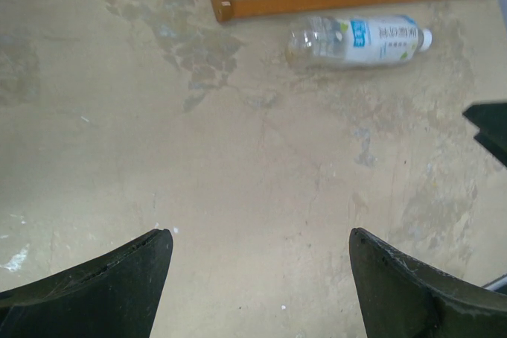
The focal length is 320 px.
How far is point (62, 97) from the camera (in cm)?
34.3
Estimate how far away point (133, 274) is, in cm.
10.7
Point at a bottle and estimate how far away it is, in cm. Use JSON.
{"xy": [330, 41], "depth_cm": 37.9}
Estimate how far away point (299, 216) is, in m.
0.42
